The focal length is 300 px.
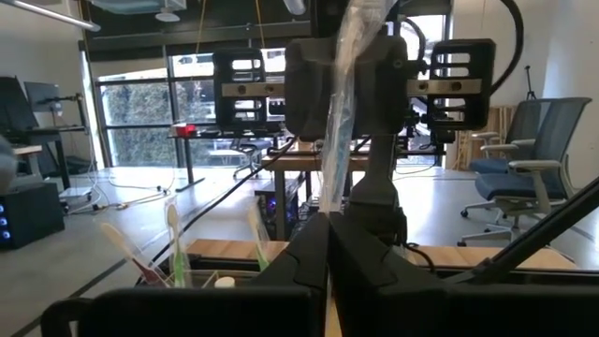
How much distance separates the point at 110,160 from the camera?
4.985 meters

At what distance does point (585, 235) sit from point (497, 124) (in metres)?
2.054

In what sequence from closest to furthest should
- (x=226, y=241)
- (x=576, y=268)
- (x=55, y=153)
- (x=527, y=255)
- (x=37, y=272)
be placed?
(x=527, y=255), (x=576, y=268), (x=226, y=241), (x=37, y=272), (x=55, y=153)

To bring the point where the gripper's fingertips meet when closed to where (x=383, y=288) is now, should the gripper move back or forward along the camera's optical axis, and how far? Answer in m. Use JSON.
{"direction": "back", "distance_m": 0.053}

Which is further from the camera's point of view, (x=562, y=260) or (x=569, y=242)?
(x=569, y=242)

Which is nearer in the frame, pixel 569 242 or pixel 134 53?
pixel 569 242

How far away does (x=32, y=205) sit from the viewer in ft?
8.787

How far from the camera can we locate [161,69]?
181.75 inches

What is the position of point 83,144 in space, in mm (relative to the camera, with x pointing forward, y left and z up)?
(4064, 2948, 362)

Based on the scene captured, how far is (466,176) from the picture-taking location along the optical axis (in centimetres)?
420.4

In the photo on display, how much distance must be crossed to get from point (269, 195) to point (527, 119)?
2167 mm

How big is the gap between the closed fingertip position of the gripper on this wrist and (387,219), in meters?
0.342

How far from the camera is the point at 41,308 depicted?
1792 mm

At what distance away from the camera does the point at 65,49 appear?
4616mm

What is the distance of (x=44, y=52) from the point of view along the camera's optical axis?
4.349m

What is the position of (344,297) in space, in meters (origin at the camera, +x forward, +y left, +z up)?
(0.080, -0.012, -0.033)

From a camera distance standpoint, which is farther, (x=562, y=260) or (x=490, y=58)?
(x=562, y=260)

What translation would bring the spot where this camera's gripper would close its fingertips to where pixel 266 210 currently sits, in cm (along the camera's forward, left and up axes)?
(215.6, 27.3, -27.0)

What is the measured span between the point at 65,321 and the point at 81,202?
3919 millimetres

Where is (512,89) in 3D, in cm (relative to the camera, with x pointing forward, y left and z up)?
(388.6, -273.2, 106.1)

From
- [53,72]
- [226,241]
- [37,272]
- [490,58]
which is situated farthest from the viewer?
[53,72]

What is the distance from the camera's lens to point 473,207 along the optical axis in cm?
279.9

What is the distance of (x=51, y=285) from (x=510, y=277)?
102.80 inches

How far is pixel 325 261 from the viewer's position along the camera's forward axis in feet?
0.226

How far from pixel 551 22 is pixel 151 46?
5.401 meters

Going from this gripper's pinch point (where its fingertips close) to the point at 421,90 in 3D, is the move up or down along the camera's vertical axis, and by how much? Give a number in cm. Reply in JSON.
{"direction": "up", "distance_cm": 7.2}

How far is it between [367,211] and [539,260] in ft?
1.144
